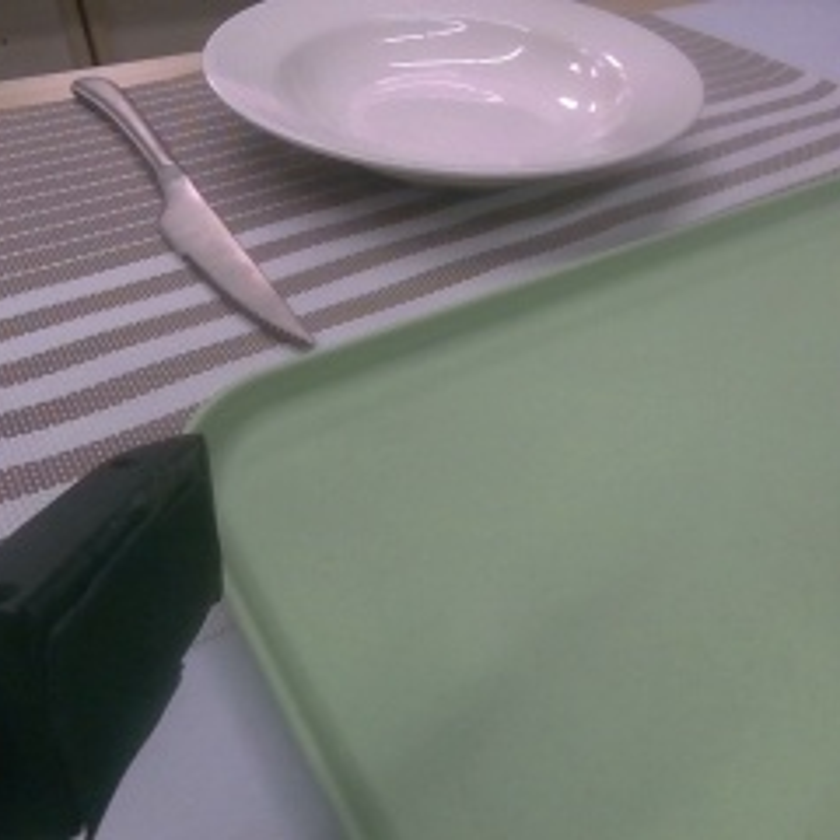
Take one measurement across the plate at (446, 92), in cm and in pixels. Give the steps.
Physical span ≈ 19.4 cm
Edge pixels: (218, 92), (701, 92)
Apparent span = 701 − 218 = 483 px
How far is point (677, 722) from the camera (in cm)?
15.7
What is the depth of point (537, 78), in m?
0.371
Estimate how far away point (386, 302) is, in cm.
25.6
